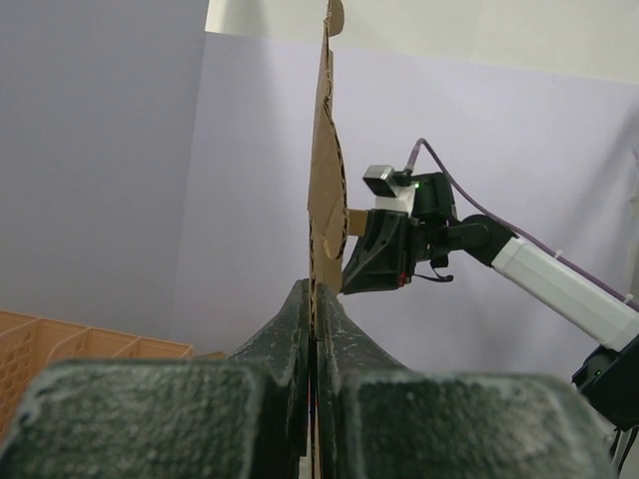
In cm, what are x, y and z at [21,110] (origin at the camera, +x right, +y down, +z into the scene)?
(-44.3, -19.7, 57.7)

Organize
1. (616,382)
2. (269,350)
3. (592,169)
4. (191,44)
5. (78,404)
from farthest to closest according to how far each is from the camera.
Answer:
(191,44) > (592,169) > (616,382) > (269,350) > (78,404)

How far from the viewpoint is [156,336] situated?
0.992m

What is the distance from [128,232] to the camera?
2.713ft

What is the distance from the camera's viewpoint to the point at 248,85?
3.028 feet

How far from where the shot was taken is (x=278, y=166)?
92.0 centimetres

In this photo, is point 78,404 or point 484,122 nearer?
point 78,404

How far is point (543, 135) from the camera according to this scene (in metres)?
0.824

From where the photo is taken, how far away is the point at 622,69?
81.4 centimetres

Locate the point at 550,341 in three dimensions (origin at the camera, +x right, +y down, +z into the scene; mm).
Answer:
(483, 207, 805)

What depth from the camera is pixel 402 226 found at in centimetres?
49.4

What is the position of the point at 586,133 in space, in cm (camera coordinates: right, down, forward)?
(56.1, -22.8, 80.9)

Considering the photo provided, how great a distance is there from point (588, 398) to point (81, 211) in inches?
32.88

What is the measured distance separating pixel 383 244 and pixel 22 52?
58.8cm

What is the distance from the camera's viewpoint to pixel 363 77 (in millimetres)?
891

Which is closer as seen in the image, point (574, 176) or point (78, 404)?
point (78, 404)

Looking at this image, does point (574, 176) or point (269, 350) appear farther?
point (574, 176)

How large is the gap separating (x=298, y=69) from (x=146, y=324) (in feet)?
2.315

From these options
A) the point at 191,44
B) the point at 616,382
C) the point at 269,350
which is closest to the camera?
the point at 269,350

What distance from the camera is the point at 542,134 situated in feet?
2.703

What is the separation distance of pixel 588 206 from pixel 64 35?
102.1 centimetres

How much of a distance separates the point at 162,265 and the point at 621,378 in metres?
0.895

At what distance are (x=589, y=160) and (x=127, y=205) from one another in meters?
0.969
